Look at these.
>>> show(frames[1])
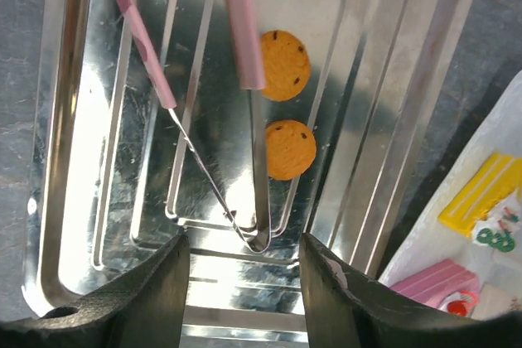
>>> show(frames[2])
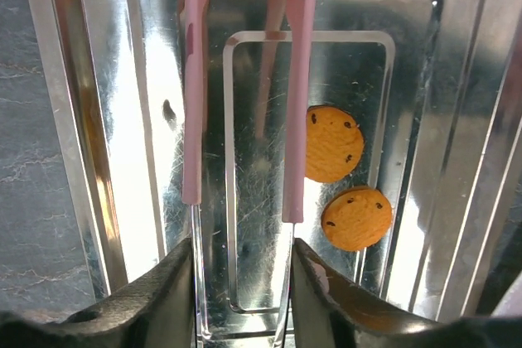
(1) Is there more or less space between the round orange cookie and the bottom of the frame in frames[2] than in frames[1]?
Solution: less
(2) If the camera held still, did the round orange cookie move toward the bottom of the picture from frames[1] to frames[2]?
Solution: yes
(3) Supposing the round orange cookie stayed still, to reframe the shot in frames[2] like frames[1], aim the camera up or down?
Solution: down
